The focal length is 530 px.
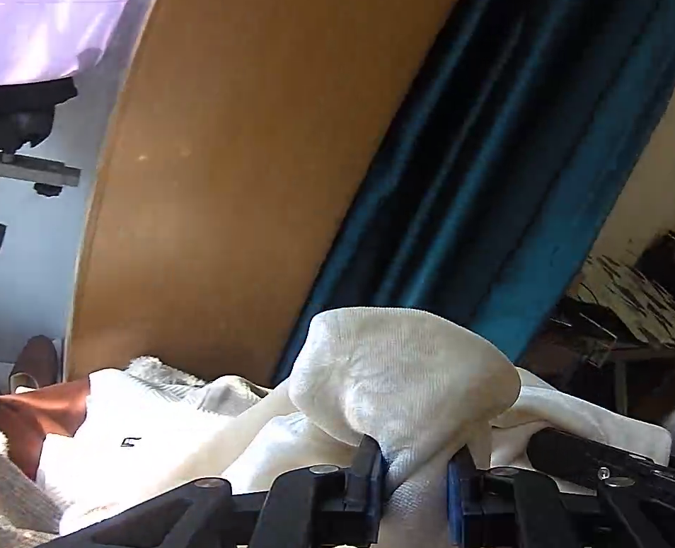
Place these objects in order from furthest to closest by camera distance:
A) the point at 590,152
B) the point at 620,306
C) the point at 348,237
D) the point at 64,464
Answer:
the point at 620,306
the point at 348,237
the point at 590,152
the point at 64,464

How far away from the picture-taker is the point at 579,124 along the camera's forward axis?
49.6cm

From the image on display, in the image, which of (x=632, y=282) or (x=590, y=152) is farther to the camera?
(x=632, y=282)

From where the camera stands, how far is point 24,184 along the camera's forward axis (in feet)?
3.222

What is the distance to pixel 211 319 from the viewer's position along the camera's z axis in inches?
26.42

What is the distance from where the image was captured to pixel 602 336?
47.40 inches

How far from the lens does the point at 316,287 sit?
0.710 metres

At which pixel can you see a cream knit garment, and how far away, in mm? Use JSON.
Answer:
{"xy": [406, 377], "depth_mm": 126}

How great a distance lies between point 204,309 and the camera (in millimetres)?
657

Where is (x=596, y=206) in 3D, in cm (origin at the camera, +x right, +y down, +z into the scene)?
(25.6, -7.2, 48.1)

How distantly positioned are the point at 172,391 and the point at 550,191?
0.457 m

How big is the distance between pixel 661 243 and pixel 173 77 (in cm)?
233.4

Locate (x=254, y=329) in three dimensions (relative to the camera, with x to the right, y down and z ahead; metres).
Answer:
(-0.113, 0.074, 0.708)

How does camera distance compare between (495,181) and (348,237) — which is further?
(348,237)

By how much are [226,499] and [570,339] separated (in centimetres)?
124.6

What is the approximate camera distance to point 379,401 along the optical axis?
0.124 metres

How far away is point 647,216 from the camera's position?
2.002 metres

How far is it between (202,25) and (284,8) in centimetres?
8.2
